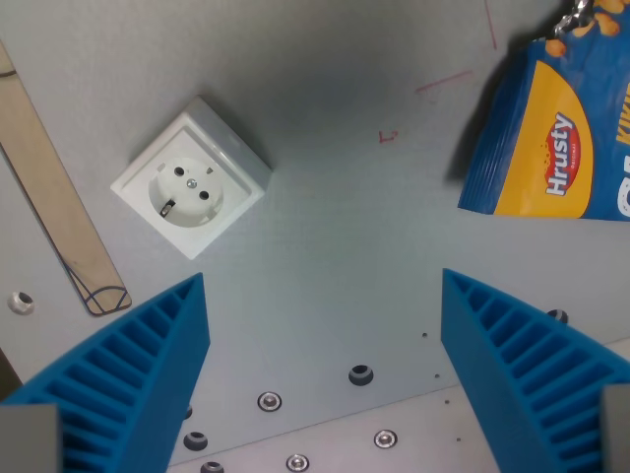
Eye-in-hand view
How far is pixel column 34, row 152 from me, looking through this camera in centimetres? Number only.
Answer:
35.1
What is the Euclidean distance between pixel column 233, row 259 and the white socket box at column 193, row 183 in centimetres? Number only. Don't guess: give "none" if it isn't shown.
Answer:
7.1
